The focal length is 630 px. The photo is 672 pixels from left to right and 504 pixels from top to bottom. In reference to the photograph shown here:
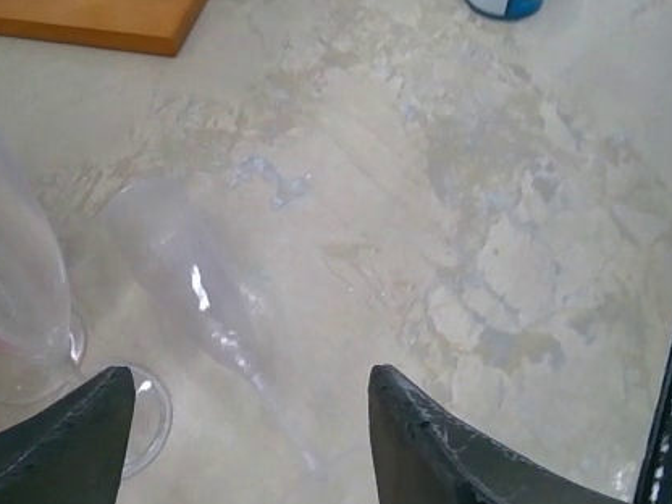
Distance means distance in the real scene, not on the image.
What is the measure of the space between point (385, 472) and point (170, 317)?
26.9 cm

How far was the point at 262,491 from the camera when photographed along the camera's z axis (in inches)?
12.40

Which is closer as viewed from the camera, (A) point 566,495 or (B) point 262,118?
(A) point 566,495

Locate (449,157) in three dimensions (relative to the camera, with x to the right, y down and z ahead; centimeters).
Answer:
(7.8, -6.5, 44.7)

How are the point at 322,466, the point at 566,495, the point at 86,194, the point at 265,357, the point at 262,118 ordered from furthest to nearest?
the point at 262,118 → the point at 86,194 → the point at 265,357 → the point at 322,466 → the point at 566,495

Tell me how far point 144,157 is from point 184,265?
4.04 inches

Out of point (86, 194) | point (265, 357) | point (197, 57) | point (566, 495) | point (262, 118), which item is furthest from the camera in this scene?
point (197, 57)

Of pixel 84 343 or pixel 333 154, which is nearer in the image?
pixel 84 343

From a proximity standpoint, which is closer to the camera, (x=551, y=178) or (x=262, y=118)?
(x=551, y=178)

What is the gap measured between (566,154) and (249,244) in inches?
8.98

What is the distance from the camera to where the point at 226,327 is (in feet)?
1.21

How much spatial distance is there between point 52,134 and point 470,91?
317mm

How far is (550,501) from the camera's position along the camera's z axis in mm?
72

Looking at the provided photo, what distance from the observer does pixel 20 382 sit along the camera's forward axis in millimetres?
346

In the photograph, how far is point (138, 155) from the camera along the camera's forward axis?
44.8 centimetres

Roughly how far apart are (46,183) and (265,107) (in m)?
0.17

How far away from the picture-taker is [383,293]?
38.4 centimetres

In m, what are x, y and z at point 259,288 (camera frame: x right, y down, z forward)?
(-0.048, 0.022, 0.385)

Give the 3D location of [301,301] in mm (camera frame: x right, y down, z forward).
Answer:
(-22, 30, 380)

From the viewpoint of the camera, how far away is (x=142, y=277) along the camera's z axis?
1.275ft

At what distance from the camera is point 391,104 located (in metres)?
0.48

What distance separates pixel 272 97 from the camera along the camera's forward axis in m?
0.48

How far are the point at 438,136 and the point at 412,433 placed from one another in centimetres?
37.8
